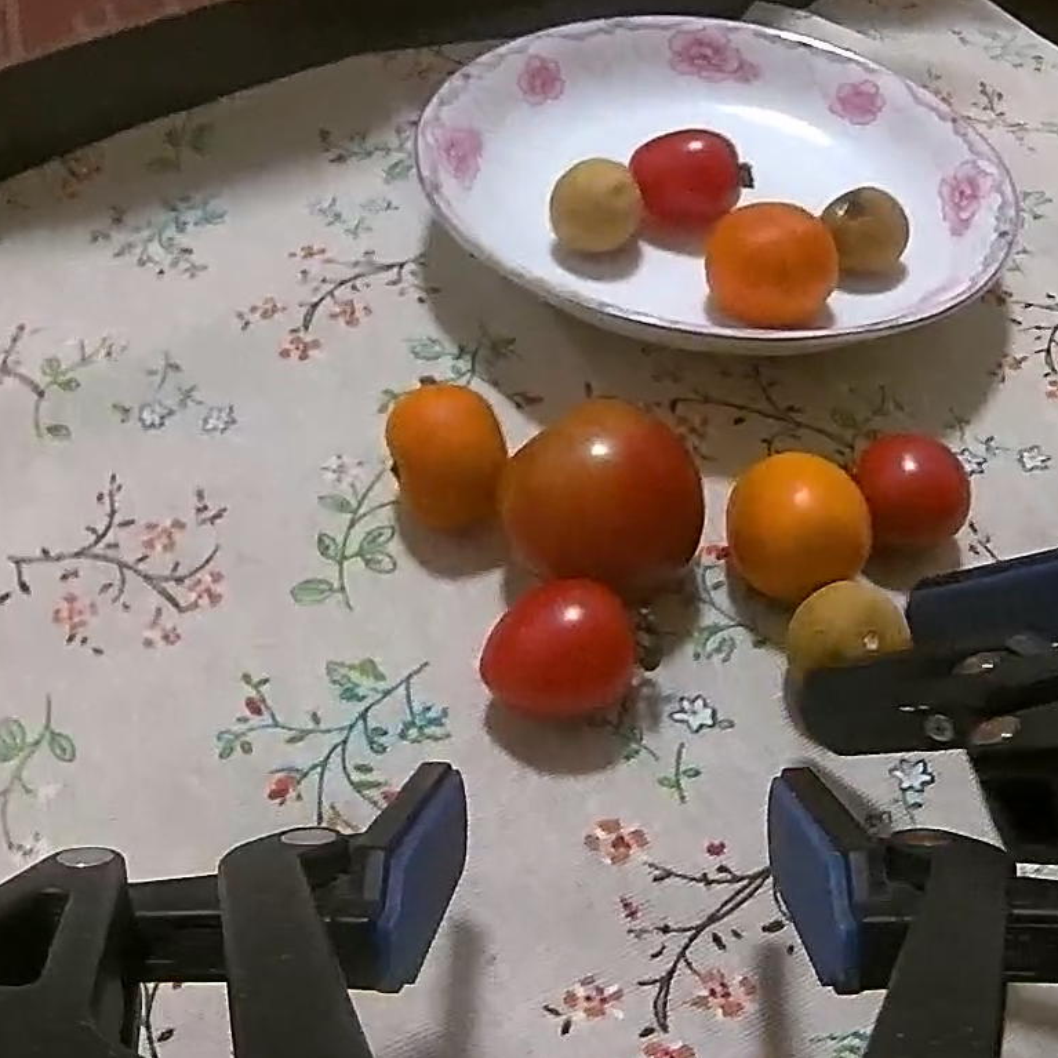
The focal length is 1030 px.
The horizontal direction the floral cloth @ (47, 556) must move in the image to reach the round orange fruit @ (799, 519) is right.
Carrying the round orange fruit @ (799, 519) to the red cherry tomato @ (560, 650) means a horizontal move to the left in the frame.
